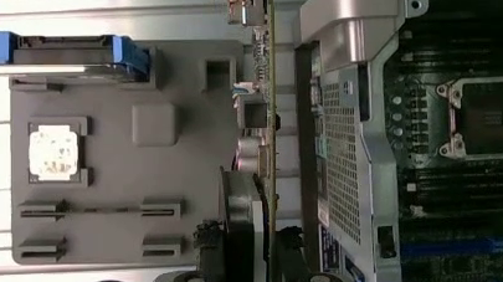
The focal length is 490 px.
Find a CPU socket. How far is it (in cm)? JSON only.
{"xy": [491, 109], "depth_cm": 44.6}
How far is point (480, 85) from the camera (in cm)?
44.6
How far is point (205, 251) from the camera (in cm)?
13.2
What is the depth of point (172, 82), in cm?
45.9
